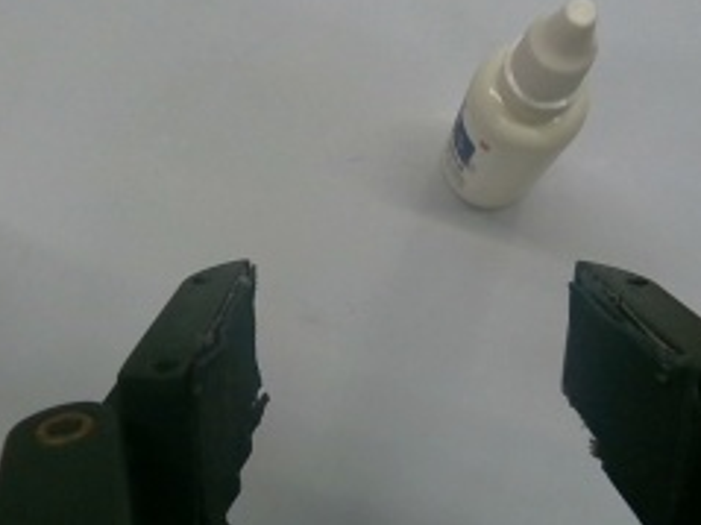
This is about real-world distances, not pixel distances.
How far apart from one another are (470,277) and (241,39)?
0.112 m

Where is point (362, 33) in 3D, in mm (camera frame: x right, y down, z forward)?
(4, -79, 221)

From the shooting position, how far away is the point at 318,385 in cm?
19.5

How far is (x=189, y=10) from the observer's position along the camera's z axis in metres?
0.223

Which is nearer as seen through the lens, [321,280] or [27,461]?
[27,461]

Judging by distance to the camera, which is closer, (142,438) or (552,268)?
(142,438)

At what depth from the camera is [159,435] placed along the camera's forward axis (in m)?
0.068

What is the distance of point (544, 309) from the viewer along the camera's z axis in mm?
201

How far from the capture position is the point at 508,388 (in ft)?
0.640

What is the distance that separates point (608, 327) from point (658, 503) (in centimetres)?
2.3

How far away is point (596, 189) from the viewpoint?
0.210m

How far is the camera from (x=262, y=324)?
0.198 m

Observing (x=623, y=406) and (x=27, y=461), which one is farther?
(x=623, y=406)

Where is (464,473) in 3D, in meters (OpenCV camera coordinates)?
(0.034, 0.063, 0.189)

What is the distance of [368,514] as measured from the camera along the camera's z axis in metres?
0.186

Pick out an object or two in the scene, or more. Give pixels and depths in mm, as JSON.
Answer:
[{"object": "little white dropper bottle", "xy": [517, 109], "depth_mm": 156}]

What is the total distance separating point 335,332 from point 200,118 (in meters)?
0.084

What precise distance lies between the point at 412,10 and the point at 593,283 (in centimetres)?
16.1
